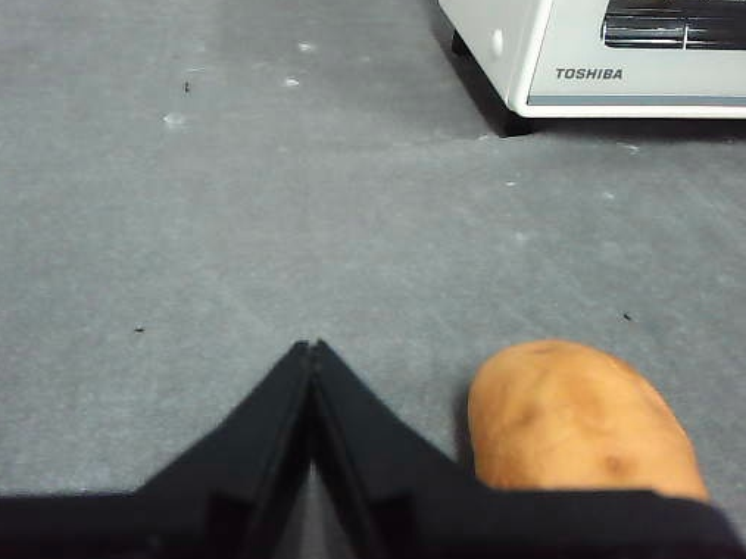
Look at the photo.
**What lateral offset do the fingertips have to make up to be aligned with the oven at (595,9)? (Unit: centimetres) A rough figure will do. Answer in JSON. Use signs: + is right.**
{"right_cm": 16}

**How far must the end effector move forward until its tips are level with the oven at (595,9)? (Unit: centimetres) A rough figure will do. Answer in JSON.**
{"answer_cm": 29}

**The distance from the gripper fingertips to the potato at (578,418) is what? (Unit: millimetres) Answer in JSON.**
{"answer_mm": 99}

